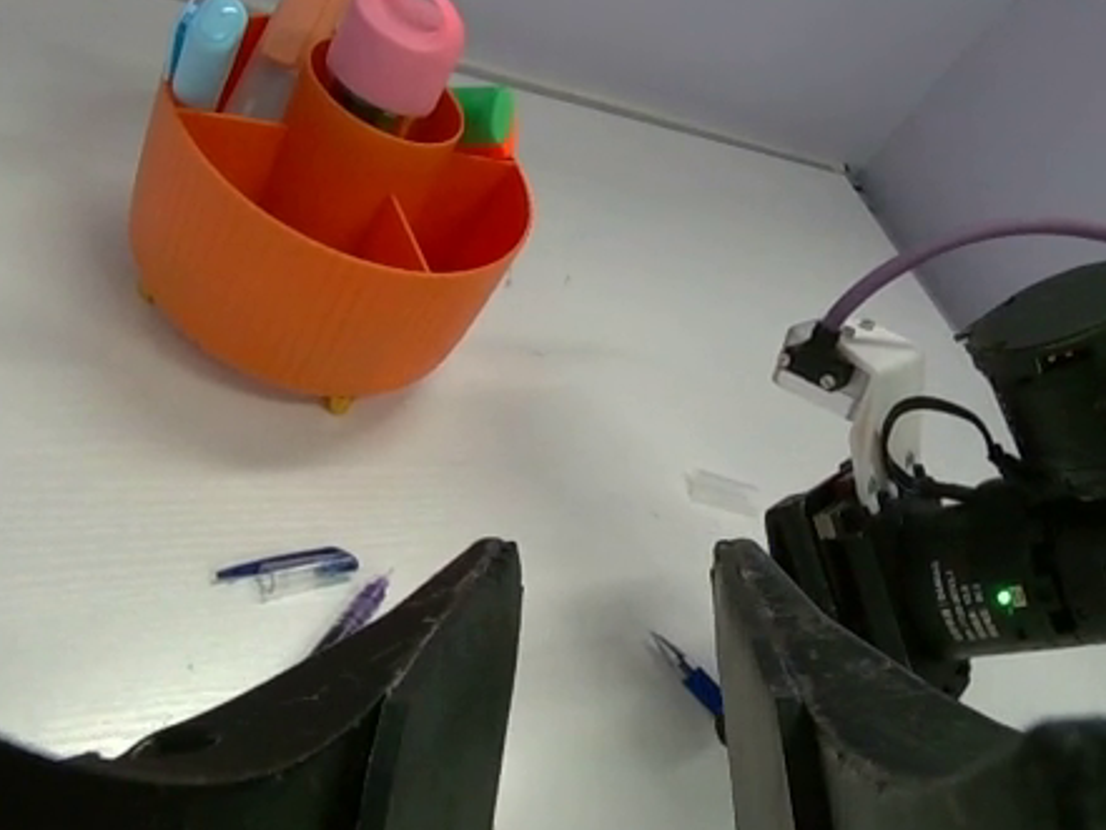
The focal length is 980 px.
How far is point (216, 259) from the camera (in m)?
0.34
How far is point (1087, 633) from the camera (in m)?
0.31
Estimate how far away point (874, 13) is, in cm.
81.3
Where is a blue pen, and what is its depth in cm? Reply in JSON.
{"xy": [211, 26], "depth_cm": 31.8}
